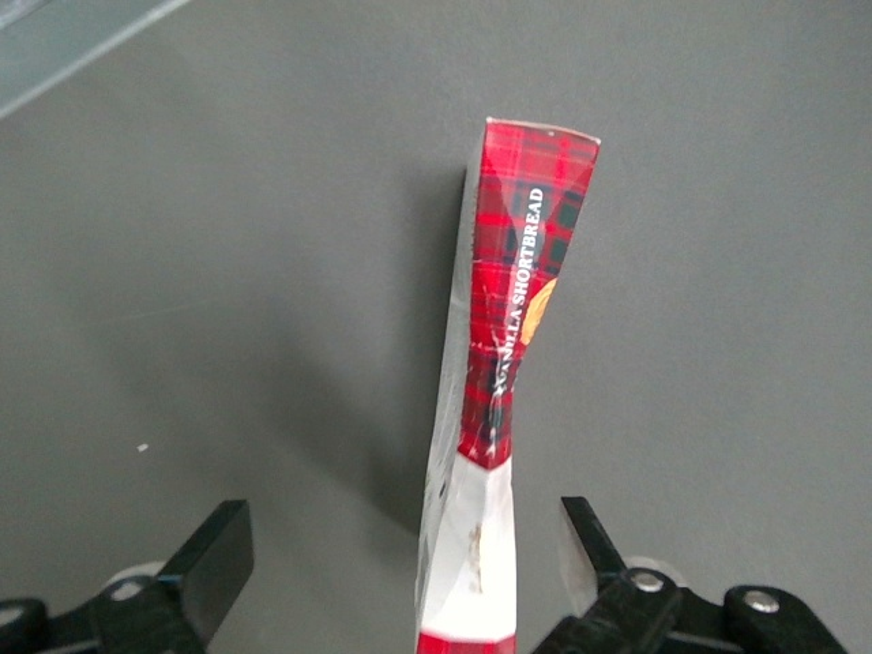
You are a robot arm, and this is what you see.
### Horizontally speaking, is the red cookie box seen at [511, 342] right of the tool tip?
Yes.

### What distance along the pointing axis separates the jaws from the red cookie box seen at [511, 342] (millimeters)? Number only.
23

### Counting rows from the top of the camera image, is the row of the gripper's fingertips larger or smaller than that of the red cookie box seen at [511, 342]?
Larger.

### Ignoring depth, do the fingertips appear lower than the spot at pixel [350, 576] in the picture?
No.

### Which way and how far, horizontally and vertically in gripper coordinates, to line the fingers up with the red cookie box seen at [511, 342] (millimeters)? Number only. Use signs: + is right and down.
37, -46

